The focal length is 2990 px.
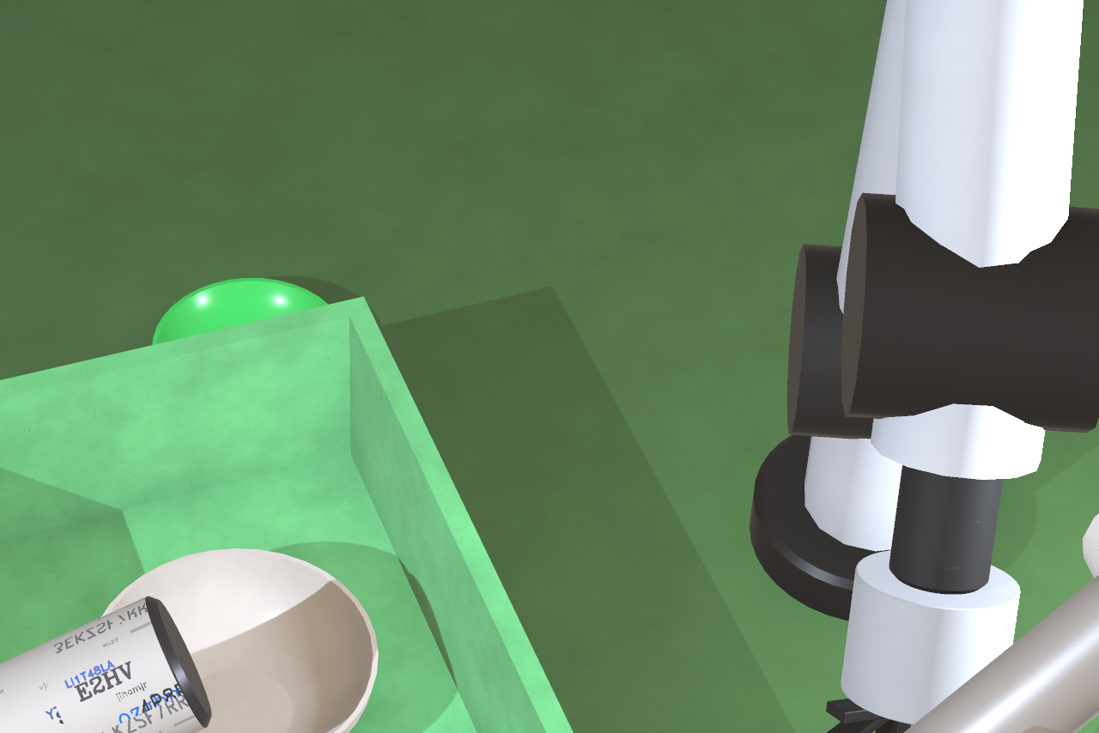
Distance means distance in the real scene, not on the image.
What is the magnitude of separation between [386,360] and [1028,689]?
551 millimetres

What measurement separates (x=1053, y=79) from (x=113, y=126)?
0.846m

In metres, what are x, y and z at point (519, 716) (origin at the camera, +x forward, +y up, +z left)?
(1.573, -0.184, 0.016)

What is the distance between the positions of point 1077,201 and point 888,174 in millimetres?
539

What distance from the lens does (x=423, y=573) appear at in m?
1.708

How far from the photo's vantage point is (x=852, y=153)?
2042 millimetres

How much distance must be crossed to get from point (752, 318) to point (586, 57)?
278mm

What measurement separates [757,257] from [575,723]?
41.0cm

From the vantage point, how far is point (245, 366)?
1.735m

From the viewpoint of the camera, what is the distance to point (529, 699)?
1.546 m

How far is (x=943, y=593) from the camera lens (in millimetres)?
1451

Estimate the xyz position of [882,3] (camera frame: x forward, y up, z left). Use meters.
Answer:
(2.159, 0.262, -0.240)

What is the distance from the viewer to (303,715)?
1.671 meters

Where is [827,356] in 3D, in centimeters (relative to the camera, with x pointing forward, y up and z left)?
(162.7, 0.5, -15.1)

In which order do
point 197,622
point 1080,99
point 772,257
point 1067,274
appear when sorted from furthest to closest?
1. point 1080,99
2. point 772,257
3. point 197,622
4. point 1067,274

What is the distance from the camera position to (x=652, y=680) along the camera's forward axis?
1709 millimetres

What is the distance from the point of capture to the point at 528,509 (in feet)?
5.900

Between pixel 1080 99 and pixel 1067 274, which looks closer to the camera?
pixel 1067 274

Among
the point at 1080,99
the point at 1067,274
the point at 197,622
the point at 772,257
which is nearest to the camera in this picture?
the point at 1067,274

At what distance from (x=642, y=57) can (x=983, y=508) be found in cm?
73.9

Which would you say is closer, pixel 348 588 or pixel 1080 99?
pixel 348 588

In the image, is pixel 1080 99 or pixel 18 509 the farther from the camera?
pixel 1080 99

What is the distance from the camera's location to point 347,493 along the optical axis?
1797 mm
